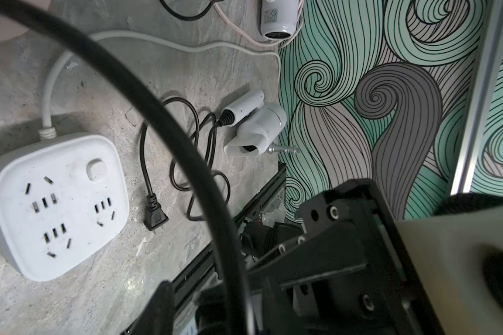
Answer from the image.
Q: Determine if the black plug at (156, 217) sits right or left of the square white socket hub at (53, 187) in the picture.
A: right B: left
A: A: right
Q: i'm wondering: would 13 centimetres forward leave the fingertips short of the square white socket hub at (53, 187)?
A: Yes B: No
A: B: No
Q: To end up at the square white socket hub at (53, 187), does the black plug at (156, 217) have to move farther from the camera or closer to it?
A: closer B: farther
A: A: closer
